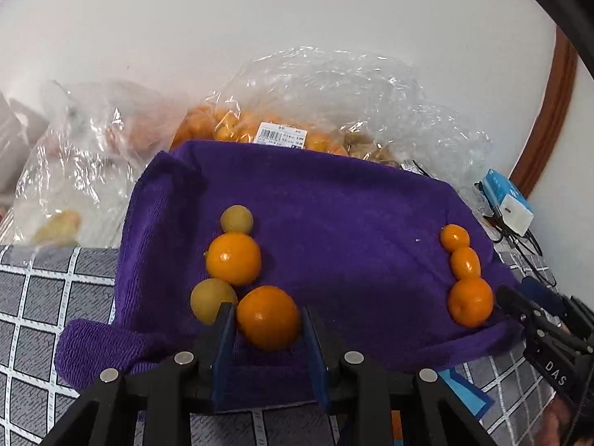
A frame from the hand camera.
Along the camera's axes, how far is it from the orange located at column 268, row 317 to the purple towel located at column 338, row 216 in each of left/right, up/down and forward/back? (in cm)
Answer: right: 6.5, then up: 5.8, then forward: 12.2
Can you tell me if the orange located at column 268, row 317 is too wide for a gripper that opens to 6 cm?
Answer: No.
